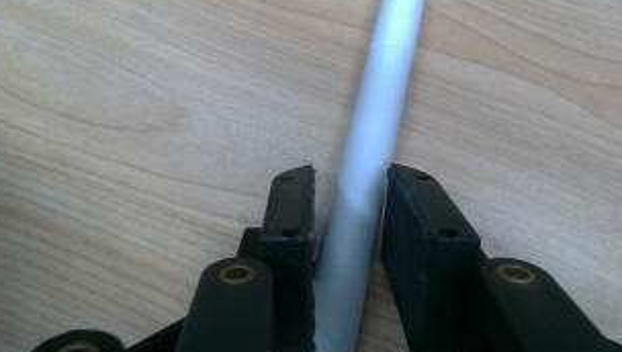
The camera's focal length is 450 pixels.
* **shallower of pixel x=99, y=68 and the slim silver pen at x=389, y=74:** slim silver pen at x=389, y=74
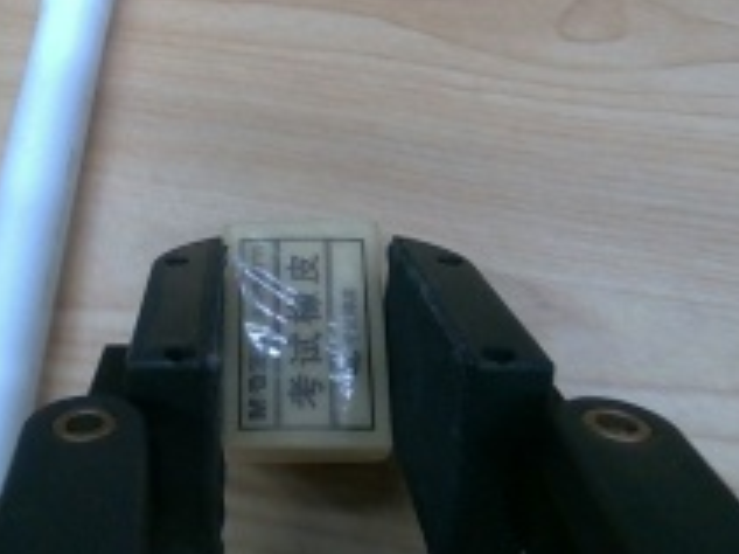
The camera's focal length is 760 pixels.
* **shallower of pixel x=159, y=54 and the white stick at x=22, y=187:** white stick at x=22, y=187
